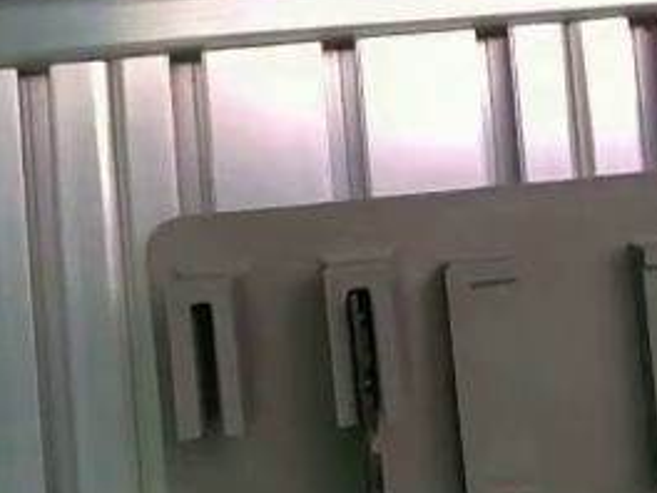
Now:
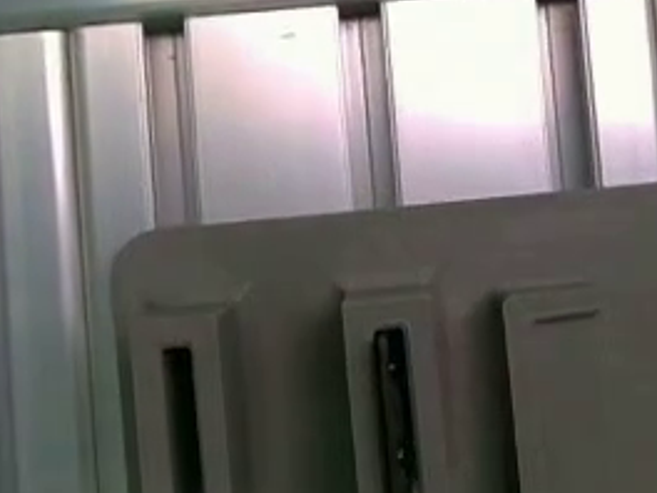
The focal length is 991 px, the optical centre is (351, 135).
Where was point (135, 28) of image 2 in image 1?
[163, 59]
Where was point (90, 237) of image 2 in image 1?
[129, 223]
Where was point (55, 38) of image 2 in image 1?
[101, 67]
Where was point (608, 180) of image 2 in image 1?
[531, 178]
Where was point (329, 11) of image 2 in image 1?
[315, 45]
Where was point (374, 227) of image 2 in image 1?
[348, 214]
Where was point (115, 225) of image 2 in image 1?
[148, 213]
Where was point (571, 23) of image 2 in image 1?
[504, 55]
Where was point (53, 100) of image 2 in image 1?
[99, 116]
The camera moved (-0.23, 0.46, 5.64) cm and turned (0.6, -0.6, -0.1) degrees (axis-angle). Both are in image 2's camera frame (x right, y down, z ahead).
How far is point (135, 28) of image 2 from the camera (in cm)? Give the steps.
Same point in image 1: (163, 59)
Lens distortion: small
With the camera's turn undone = (163, 59) rotated by (-0.6, 0.6, 0.1) degrees = (174, 69)
Disparity in y = 69 − 28 = 41 px
Pixels from centre = 69 − 135 = -66 px
Depth = (focal length × move down − pixels from centre × move ahead) ÷ disparity = (991 × 0.46 − (-66) × 5.64) ÷ 41 = (455.86 − (-372.24)) ÷ 41 = 828.1 ÷ 41 = 20.2 cm
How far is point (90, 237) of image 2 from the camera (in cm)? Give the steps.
Same point in image 1: (129, 223)
Lens distortion: small
With the camera's turn undone = (129, 223) rotated by (-0.6, 0.6, 0.1) degrees = (139, 233)
Disparity in x = 139 − 90 = 49 px
Pixels from centre = 139 − 351 = -212 px
Depth = (focal length × move right − pixels from centre × move ahead) ÷ disparity = (991 × (-0.23) − (-212) × 5.64) ÷ 49 = (-227.93 − (-1195.68)) ÷ 49 = 967.75 ÷ 49 = 19.8 cm
